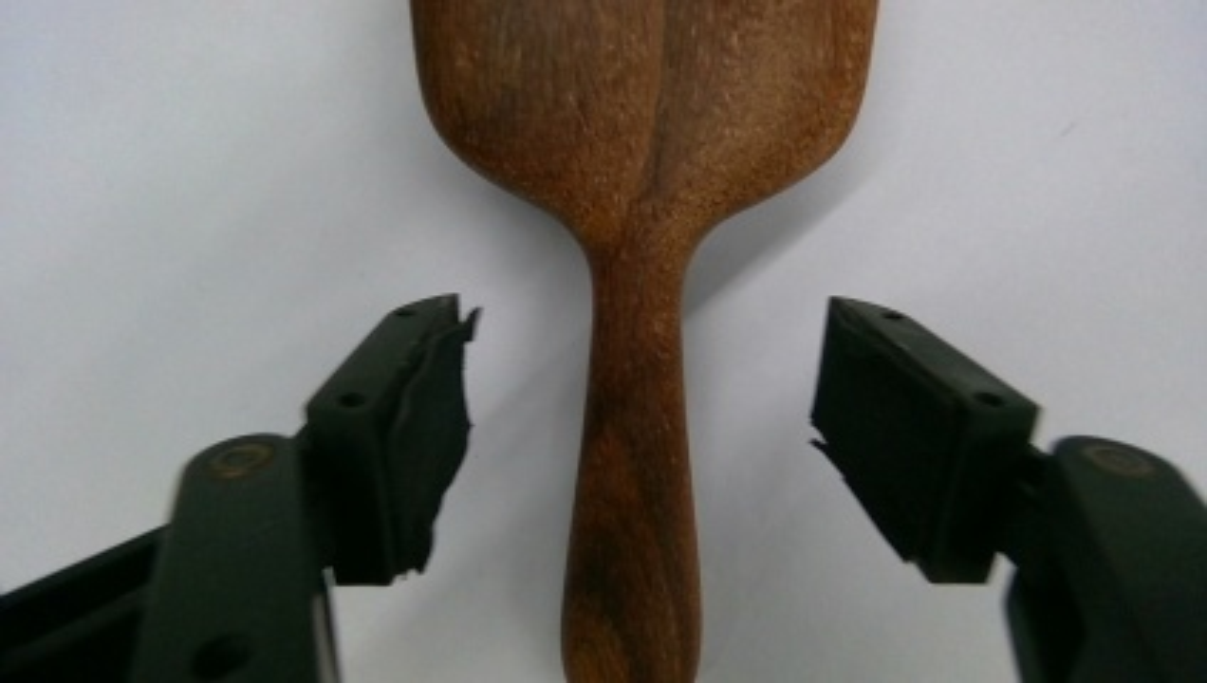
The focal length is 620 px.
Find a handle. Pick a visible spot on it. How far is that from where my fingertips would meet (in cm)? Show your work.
Where the fingertips would meet: at (658, 352), depth ≈ 11.2 cm
Handle: at (630, 607), depth ≈ 12.6 cm
Forward = object depth - fingertip depth = 12.6 - 11.2 = 1.4 cm
Right of the fingertips ≈ -0.4 cm
Down from the fingertips ≈ 5.2 cm
Straight-line distance = sqrt(forward^2 + right^2 + down^2) = sqrt(1.4^2 + (-0.4)^2 + 5.2^2) = 5.4 cm
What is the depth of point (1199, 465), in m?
0.147
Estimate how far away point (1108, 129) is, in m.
0.142
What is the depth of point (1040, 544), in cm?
6.6
